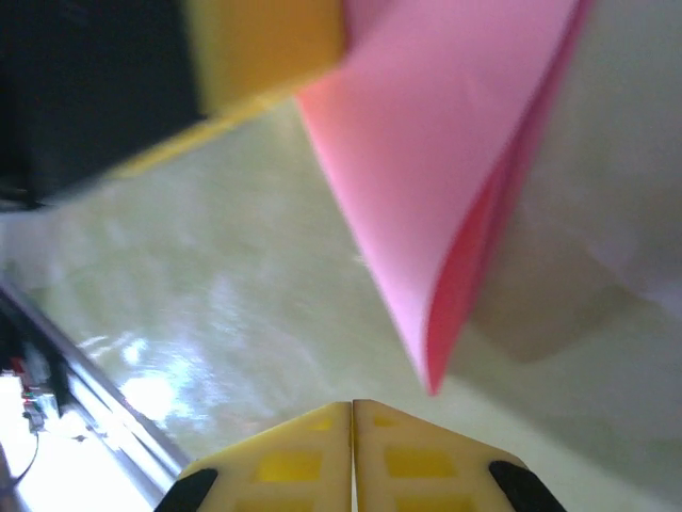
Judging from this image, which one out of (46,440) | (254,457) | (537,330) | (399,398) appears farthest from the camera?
(46,440)

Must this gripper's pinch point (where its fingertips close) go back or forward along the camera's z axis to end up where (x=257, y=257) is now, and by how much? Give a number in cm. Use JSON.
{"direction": "forward", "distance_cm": 4.7}

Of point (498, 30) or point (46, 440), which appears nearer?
point (498, 30)

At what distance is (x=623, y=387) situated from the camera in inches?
3.19

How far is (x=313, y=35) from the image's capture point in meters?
0.089

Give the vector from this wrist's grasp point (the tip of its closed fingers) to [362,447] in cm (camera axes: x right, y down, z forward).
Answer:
(0.1, -0.5, -2.4)

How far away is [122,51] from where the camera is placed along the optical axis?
7.1cm

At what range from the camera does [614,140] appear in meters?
0.072

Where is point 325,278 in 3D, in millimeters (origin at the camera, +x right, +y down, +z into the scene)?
(-5, 7, 123)

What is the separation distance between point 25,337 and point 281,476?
1.188 feet

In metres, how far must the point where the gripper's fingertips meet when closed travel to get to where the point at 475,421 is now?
0.034

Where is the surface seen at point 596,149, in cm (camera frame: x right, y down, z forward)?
(4.5, -1.9, 7.4)

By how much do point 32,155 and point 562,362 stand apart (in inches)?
4.38

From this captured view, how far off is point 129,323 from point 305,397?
127 mm

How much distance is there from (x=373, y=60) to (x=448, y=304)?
0.059 m

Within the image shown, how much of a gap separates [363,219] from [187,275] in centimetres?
9.5

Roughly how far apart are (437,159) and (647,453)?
2.89 inches

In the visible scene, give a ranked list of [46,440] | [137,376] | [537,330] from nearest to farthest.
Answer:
[537,330], [137,376], [46,440]

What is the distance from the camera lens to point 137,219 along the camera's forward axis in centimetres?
18.4

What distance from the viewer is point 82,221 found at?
8.80 inches

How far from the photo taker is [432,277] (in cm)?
10.0

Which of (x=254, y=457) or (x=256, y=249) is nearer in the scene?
(x=254, y=457)

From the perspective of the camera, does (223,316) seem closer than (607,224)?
No

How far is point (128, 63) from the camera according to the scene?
0.235 ft

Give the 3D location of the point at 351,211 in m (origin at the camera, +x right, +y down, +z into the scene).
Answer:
(0.002, -0.012, 0.110)

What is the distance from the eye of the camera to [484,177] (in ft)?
0.285

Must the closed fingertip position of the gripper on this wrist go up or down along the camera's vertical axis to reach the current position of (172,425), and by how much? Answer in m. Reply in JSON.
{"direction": "down", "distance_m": 0.053}
